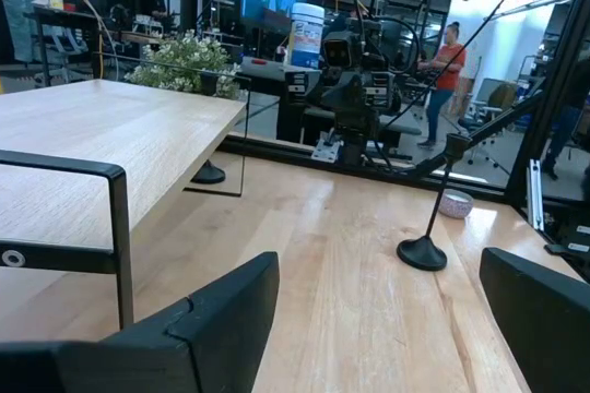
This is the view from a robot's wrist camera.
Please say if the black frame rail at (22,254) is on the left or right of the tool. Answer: Relative to the end effector, the black frame rail at (22,254) falls on the left.
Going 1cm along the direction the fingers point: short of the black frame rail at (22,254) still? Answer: Yes.
